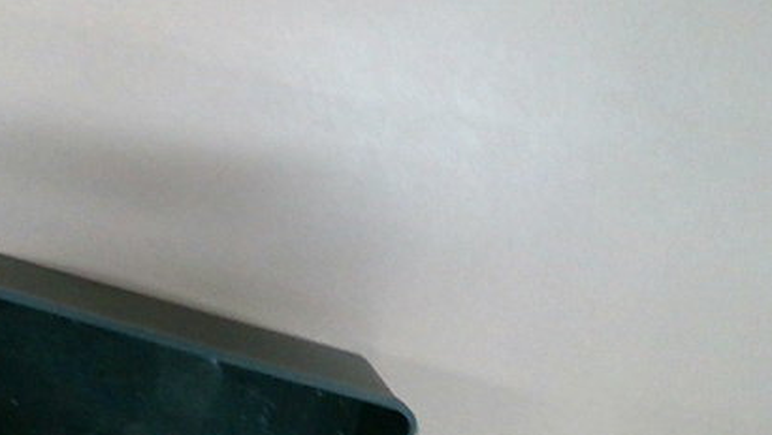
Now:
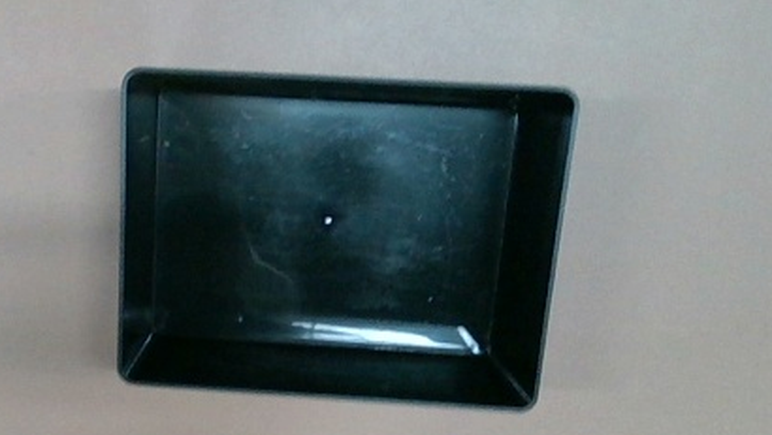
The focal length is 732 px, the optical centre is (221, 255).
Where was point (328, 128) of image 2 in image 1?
[126, 338]
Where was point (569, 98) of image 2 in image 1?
[404, 417]
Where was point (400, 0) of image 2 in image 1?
[244, 201]
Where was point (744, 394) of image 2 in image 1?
out of view
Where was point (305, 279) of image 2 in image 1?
out of view
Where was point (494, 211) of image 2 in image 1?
out of view
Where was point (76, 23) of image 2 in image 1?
out of view
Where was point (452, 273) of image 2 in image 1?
out of view
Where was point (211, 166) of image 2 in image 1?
out of view
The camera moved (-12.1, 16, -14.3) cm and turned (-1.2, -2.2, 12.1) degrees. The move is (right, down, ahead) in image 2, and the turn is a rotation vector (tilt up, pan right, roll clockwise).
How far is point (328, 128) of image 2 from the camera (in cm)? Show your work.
Match in image 1: (126, 338)
Lens distortion: small
Without the rotation = (126, 338) rotated by (1.2, 2.2, -12.1) degrees = (172, 337)
Disparity in y = 337 - 128 = 209 px
Pixels from centre = 337 - 255 = 82 px
Depth = (focal length · move down - pixels from centre · move ahead) / disparity = (732 · 16 - 82 · (-14.3)) / 209 = (11712 - (-1172.6)) / 209 = 12884.6 / 209 = 61.6 cm
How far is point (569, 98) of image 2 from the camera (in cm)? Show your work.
Match in image 1: (404, 417)
Lens distortion: small
Without the rotation = (404, 417) rotated by (1.2, 2.2, -12.1) degrees = (462, 358)
Disparity in y = 358 - 98 = 260 px
Pixels from centre = 358 - 255 = 103 px
Depth = (focal length · move down - pixels from centre · move ahead) / disparity = (732 · 16 - 103 · (-14.3)) / 260 = (11712 - (-1472.9)) / 260 = 13184.9 / 260 = 50.7 cm
